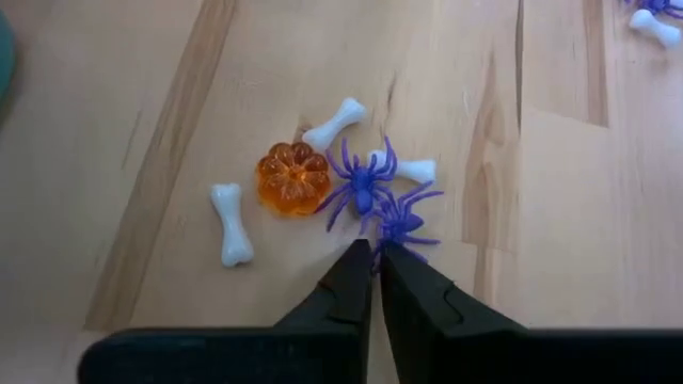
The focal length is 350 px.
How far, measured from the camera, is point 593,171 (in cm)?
14.2

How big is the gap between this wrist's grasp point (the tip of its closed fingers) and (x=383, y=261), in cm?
1.4

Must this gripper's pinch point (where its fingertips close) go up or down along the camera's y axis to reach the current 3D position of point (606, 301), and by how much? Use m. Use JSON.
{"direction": "down", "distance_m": 0.021}

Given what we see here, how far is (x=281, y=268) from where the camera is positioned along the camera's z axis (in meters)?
0.11

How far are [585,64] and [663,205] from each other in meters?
0.07

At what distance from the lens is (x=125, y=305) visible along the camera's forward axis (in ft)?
0.32

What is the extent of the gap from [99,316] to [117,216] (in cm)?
2.8

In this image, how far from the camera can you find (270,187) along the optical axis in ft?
0.35

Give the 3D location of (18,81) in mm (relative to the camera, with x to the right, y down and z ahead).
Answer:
(-100, -35, 106)

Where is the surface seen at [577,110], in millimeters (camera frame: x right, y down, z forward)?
(102, -37, 149)

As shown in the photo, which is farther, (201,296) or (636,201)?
(636,201)

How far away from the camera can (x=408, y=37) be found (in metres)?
0.14

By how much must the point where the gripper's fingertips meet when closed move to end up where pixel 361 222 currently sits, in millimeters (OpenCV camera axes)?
(-5, -10, 6)

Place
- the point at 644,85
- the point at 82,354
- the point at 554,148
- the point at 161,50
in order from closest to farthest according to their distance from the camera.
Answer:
the point at 82,354, the point at 161,50, the point at 554,148, the point at 644,85

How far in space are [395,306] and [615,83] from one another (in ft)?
0.51

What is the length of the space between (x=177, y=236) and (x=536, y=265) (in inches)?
4.85

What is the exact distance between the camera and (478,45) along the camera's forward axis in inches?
5.78

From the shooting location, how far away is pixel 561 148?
142 mm

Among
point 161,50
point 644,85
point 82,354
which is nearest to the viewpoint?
point 82,354

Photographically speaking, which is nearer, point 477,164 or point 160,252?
point 160,252

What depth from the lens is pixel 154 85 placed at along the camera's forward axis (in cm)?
11.4

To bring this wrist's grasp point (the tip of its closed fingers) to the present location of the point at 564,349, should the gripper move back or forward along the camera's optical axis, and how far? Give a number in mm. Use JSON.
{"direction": "back", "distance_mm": 74}

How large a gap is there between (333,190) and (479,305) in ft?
0.20

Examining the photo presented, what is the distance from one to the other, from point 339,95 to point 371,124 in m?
0.02

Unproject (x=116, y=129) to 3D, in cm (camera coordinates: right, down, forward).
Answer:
(-7.2, -2.1, 10.8)

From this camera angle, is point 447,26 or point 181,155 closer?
point 181,155

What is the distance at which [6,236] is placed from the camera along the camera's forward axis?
0.311 ft
